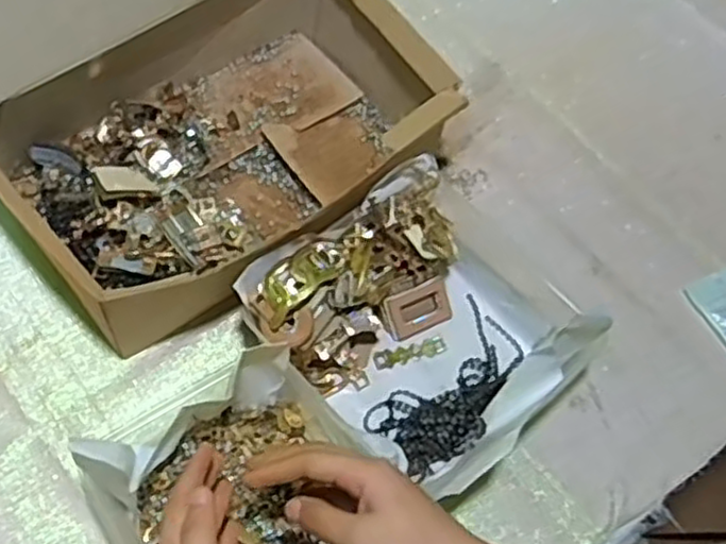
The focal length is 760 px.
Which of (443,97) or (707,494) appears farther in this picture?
(707,494)

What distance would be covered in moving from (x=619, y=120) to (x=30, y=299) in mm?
545

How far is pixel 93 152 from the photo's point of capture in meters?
0.63

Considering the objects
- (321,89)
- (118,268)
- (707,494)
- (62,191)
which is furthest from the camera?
(707,494)

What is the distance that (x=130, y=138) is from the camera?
63.1 centimetres

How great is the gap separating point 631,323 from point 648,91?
0.23 meters

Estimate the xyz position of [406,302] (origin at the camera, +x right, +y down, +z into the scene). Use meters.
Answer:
(0.032, 0.025, 0.618)

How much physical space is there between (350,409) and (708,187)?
1.245 feet

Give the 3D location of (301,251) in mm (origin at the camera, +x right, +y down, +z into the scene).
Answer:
(-47, -14, 556)

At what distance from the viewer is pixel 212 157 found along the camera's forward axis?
0.66m

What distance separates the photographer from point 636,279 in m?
0.67

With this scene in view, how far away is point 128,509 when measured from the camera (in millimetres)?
507

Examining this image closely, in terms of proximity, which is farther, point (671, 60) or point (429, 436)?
point (671, 60)

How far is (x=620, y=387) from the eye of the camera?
2.046 feet

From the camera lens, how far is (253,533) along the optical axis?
487mm

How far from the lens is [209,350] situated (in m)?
0.60

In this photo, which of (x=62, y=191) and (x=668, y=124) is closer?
(x=62, y=191)

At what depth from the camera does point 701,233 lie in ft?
2.31

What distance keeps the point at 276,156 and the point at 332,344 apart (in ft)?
0.62

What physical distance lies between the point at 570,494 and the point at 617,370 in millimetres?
108

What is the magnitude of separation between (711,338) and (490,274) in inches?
7.12

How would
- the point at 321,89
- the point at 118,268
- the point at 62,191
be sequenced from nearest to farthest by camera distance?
the point at 118,268, the point at 62,191, the point at 321,89

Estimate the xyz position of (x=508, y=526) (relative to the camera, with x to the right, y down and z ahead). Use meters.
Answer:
(0.104, 0.187, 0.565)
